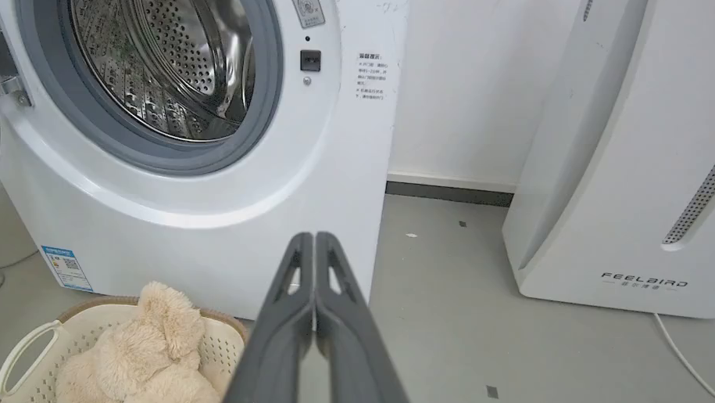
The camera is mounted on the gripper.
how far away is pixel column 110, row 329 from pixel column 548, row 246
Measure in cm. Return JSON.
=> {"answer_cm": 72.1}
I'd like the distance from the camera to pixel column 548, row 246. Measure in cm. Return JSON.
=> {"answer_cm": 71.7}
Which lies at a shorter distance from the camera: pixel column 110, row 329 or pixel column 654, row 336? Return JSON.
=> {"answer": "pixel column 110, row 329"}
